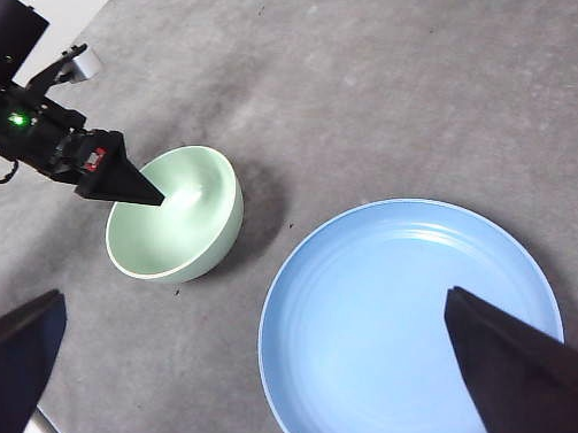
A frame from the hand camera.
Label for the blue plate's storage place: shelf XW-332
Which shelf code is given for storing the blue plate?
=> The blue plate goes on shelf XW-332.
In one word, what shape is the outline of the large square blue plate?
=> Round
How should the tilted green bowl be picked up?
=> Grip its rim gently
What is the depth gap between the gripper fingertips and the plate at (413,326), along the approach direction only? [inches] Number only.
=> 7.9
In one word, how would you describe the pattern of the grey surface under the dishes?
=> Mottled
